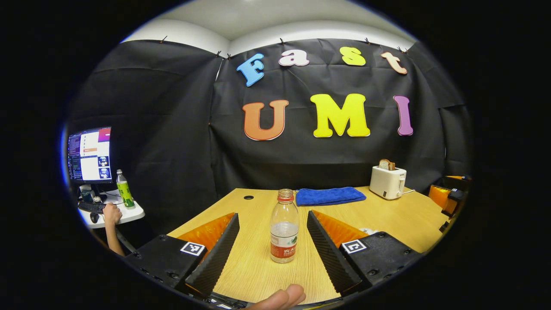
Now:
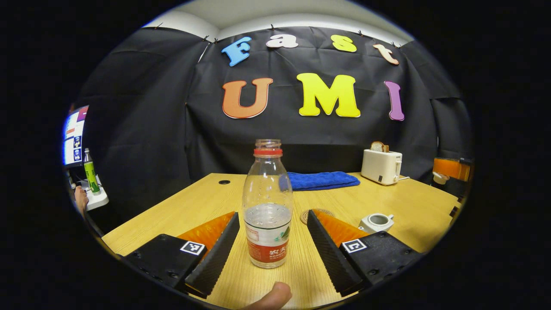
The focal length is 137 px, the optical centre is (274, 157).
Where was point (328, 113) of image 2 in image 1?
[340, 134]
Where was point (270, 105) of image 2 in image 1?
[288, 128]
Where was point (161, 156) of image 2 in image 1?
[189, 173]
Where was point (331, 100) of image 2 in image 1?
[343, 121]
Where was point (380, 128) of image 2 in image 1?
[389, 144]
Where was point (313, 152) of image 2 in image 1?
[326, 170]
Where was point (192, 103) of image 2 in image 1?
[215, 124]
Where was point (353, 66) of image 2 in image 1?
[363, 82]
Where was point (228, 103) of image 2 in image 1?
[249, 125]
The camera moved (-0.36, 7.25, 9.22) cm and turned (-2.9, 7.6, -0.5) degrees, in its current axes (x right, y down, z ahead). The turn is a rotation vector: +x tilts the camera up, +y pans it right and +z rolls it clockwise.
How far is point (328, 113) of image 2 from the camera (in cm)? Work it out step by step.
Same point in image 1: (340, 134)
Lens distortion: too large to triangulate
Depth ≈ 61.8 cm
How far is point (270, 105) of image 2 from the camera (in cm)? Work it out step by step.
Same point in image 1: (288, 128)
Lens distortion: too large to triangulate
Depth ≈ 65.2 cm
